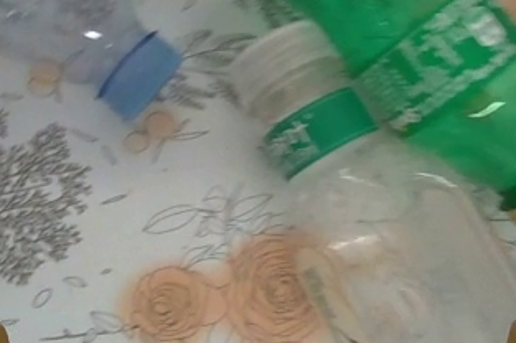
Would turning the camera left swing it away from or toward the green bottle at (447, 70)? -> away from
Suppose the robot's fingers can barely span the green bottle at (447, 70). Would they span the white-green label at (335, 119)? -> yes
Starting your eye at the green bottle at (447, 70) in the image and moving it to the white-green label at (335, 119), does your gaze move left or right? -> left
